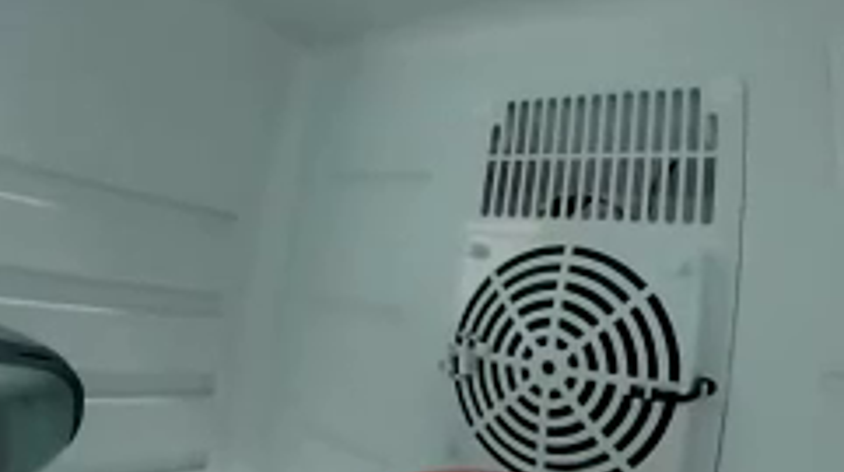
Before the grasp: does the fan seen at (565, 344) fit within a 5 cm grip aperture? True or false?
false
